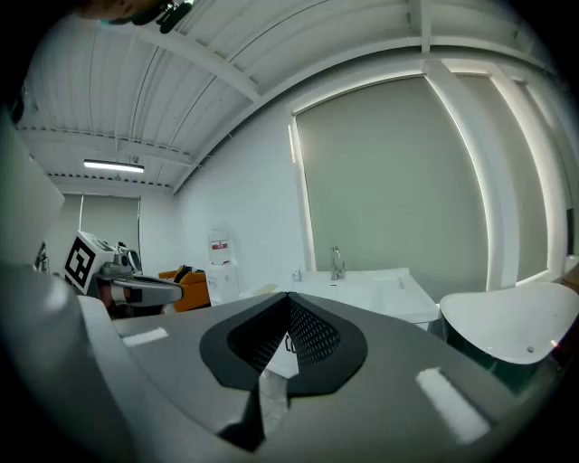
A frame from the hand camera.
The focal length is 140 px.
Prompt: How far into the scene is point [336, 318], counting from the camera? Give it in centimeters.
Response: 6 cm.

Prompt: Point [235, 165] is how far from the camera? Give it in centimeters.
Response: 164 cm.

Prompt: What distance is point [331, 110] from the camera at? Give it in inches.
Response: 44 in.

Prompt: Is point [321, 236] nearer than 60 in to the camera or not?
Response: Yes.

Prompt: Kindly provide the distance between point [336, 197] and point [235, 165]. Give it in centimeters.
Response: 134 cm.

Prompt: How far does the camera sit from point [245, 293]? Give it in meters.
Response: 0.81 m.

